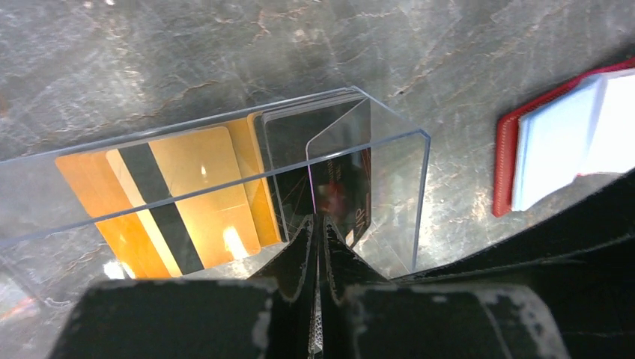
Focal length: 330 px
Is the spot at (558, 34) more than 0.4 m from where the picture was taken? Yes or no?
no
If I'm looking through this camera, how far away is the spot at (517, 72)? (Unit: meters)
about 0.207 m
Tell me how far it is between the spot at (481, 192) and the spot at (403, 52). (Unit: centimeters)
about 14.6 cm
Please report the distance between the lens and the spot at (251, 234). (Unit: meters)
about 0.171 m
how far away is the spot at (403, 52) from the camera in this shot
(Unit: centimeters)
about 17.3 cm
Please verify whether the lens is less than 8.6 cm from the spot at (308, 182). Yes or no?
no
